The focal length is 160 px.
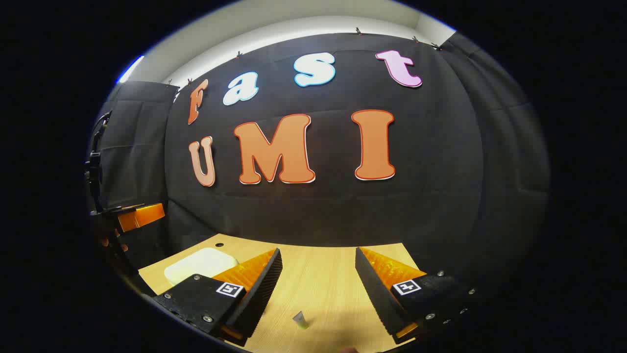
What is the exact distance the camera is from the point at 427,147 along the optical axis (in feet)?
1.630

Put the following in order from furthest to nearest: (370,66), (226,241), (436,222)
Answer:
1. (226,241)
2. (436,222)
3. (370,66)

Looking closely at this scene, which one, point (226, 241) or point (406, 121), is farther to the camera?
point (226, 241)

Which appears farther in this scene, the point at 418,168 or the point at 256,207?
the point at 256,207

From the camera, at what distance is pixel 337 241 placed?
27.20 inches

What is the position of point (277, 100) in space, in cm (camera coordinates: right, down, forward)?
(-15.5, -38.0, 56.2)

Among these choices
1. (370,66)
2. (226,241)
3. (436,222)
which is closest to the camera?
(370,66)

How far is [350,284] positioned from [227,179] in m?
0.748

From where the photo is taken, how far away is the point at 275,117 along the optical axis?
1.896ft

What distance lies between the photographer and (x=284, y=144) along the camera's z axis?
1.949ft

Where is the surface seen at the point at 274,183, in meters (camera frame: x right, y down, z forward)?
(-0.171, 0.008, 0.654)

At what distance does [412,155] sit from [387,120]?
178 millimetres

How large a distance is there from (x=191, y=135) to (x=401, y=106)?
1.096 m

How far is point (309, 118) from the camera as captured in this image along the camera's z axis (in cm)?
55.1

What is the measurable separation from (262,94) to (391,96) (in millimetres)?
539

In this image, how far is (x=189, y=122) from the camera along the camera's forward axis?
2.249 ft

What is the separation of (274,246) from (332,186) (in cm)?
46.8

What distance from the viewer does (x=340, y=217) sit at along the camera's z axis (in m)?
0.649

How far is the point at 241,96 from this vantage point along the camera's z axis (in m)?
0.592

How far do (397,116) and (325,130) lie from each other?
0.933ft

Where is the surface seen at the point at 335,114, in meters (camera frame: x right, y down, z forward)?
(0.077, -0.283, 0.533)

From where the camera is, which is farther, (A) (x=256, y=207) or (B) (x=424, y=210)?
(A) (x=256, y=207)

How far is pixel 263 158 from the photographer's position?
62.6cm
